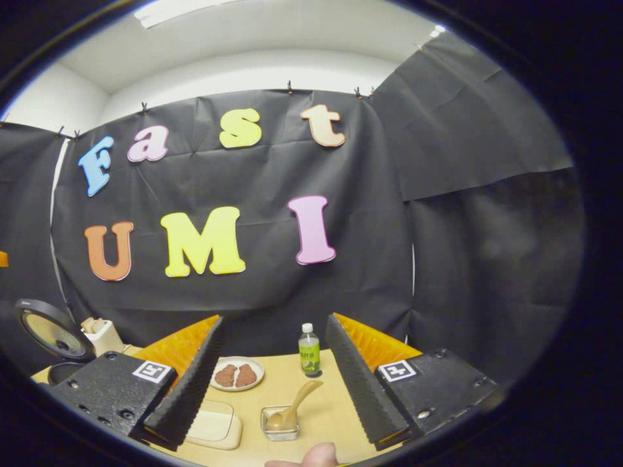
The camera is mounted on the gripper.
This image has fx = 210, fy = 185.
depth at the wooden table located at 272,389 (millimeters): 448
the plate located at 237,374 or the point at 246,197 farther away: point at 246,197
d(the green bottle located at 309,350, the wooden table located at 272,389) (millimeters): 189
